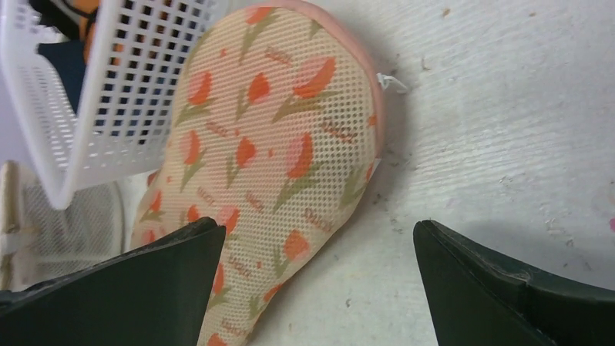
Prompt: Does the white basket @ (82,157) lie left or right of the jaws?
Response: left

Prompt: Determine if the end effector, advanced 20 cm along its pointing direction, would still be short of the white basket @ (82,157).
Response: nope

